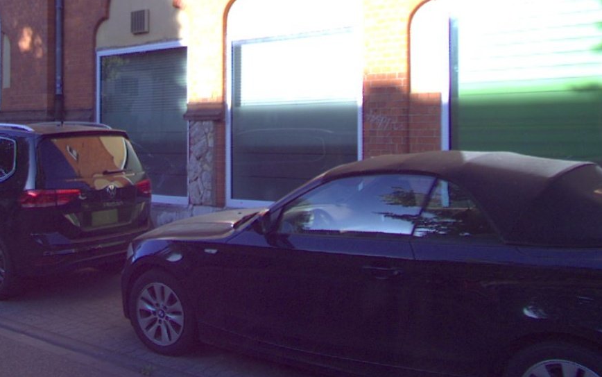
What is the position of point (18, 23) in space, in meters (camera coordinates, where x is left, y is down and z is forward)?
(4.89, -2.75, 11.26)

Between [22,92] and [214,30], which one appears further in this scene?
[22,92]

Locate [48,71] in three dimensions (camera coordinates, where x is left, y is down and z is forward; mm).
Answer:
(4186, -1870, 10936)

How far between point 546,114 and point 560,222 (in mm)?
24477

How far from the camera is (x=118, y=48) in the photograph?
10.4 m

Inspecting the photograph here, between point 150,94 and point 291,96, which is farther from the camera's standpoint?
point 150,94

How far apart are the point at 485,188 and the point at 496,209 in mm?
142

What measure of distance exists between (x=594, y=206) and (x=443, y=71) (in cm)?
434

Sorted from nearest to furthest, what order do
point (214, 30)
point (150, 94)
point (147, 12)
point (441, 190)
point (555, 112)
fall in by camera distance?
point (441, 190), point (214, 30), point (147, 12), point (555, 112), point (150, 94)

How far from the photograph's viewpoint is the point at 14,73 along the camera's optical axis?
37.3ft

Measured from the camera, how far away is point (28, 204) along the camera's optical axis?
6013mm

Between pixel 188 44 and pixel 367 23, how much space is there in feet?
9.16

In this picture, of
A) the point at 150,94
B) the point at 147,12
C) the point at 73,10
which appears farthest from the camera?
the point at 150,94

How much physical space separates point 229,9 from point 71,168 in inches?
149

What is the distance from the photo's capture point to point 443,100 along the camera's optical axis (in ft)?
25.2

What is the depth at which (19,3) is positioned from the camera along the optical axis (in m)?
11.2

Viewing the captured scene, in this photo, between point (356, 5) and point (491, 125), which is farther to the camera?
point (356, 5)

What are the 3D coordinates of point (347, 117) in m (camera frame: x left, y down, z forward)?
(-2.02, -3.19, 32.30)

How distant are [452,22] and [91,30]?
5.81 meters

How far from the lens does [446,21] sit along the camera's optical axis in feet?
25.1

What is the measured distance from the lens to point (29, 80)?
36.5ft

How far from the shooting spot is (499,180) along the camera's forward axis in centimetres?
377

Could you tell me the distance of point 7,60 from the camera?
11.6 m
